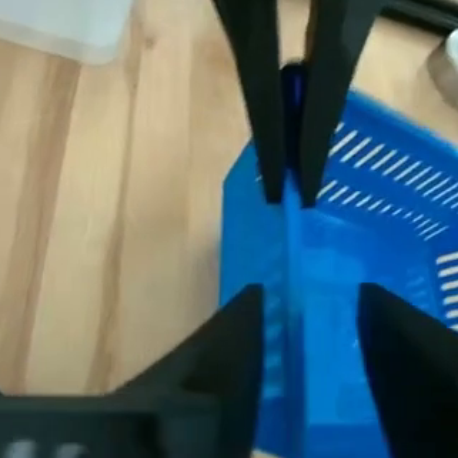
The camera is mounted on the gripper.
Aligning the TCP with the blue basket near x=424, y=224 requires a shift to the right.
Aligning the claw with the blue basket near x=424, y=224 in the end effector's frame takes 7.5 centimeters to the right and 3.3 centimeters down.
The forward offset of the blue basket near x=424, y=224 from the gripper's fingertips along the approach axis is 13.6 centimeters.
